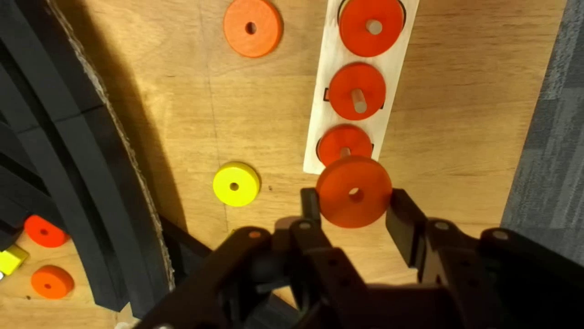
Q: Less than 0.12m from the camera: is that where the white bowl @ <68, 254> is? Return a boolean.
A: I don't see a white bowl.
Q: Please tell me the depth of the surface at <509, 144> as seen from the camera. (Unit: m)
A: 0.247m
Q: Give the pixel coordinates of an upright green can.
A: I don't see an upright green can.
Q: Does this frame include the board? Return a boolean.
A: true
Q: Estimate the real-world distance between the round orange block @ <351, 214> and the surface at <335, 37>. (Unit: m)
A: 0.120m
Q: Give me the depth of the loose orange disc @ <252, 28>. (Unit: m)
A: 0.225m
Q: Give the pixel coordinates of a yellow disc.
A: <236, 184>
